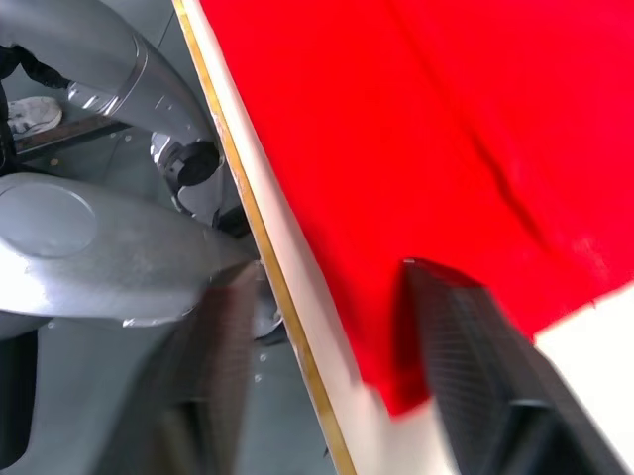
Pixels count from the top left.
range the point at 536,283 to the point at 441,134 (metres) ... 0.049
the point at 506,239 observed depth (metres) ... 0.102
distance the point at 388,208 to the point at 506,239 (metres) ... 0.032
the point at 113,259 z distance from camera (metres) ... 0.269
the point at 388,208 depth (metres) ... 0.107
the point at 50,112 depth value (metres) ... 0.907
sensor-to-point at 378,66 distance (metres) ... 0.127
